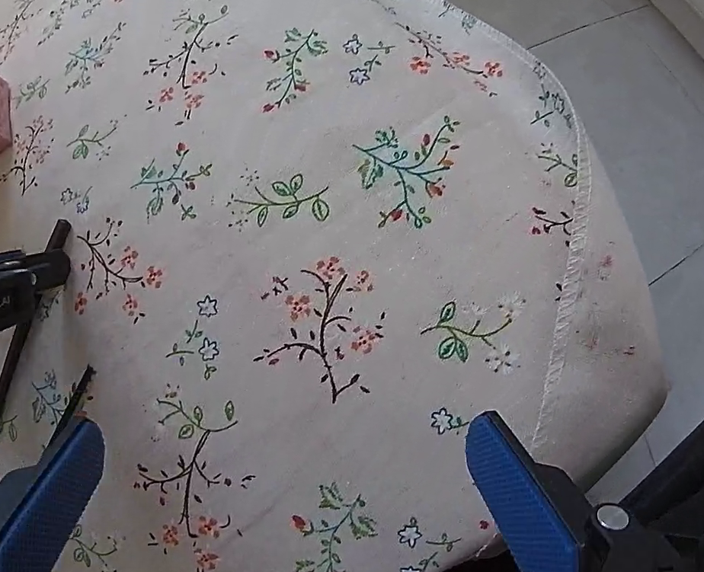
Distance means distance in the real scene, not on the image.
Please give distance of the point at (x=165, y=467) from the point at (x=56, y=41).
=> 30.2 cm
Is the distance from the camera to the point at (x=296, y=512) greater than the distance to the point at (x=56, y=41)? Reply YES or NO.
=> NO
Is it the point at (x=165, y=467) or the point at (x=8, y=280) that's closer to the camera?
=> the point at (x=8, y=280)
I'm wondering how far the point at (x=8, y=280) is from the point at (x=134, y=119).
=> 13.2 cm
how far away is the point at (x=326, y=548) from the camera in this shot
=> 16.8 cm
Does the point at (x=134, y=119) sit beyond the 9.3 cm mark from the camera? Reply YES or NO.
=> YES
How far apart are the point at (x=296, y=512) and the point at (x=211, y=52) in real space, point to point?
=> 23.3 cm
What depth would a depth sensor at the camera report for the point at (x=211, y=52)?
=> 22.7 cm
